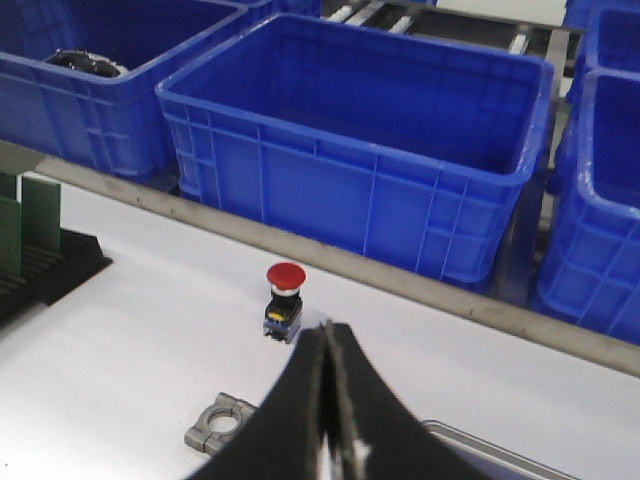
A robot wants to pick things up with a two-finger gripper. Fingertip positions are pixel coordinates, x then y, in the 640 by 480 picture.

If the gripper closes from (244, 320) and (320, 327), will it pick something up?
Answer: No

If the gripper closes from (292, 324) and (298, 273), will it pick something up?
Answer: Yes

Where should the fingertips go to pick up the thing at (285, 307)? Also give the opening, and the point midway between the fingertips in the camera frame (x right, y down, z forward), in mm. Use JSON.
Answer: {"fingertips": [[255, 296], [314, 299]], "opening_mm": 59, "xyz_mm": [-32, 70, 495]}

